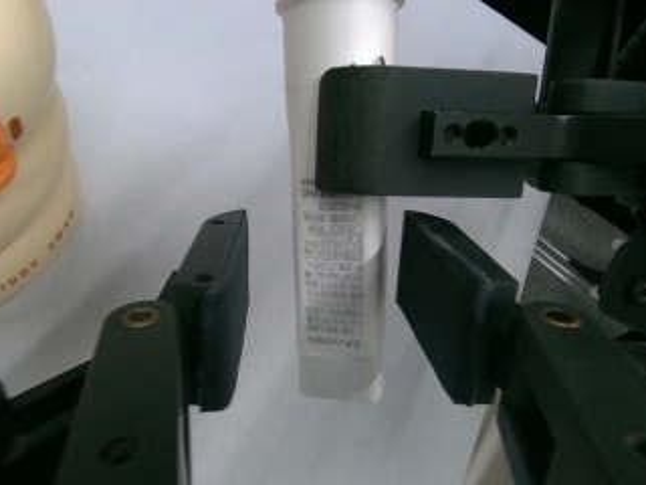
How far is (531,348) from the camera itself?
0.071 m

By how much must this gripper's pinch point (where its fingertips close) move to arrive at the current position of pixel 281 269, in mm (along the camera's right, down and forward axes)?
(-23, 6, 90)

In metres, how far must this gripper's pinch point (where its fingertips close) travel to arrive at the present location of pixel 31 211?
0.092

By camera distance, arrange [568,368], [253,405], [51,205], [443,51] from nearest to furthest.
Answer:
[568,368] < [51,205] < [253,405] < [443,51]

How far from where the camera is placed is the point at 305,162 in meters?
0.083

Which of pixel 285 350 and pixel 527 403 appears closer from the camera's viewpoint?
pixel 527 403

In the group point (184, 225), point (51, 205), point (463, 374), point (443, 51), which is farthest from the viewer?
point (443, 51)

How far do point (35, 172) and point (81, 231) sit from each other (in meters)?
0.060

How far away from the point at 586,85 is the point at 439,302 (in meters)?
0.047

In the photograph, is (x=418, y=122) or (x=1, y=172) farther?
(x=1, y=172)

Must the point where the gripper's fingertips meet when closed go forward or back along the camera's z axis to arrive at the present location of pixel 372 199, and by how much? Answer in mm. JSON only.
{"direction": "back", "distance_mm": 27}

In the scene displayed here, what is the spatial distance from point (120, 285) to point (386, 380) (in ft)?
0.402

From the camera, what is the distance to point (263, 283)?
0.645 ft

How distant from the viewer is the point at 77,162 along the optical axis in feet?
0.613

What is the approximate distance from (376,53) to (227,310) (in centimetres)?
5.4

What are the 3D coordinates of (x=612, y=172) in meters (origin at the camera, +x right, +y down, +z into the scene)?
(0.044, -0.011, 0.069)

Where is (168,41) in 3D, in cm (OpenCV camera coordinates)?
(-8.7, -11.3, 23.9)

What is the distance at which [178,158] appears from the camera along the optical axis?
0.208 metres

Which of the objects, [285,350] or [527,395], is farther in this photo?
[285,350]

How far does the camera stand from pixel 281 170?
0.752ft

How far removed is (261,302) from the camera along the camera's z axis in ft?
0.631

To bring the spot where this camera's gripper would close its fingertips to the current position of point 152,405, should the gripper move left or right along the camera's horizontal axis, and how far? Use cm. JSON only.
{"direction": "left", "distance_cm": 2.5}

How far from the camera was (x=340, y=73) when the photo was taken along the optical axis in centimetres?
7.0

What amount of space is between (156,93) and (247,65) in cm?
6.0

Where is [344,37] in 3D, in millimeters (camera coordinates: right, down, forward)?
(4, -37, 78)

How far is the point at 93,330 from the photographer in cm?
16.0

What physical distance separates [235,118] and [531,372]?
20.2 cm
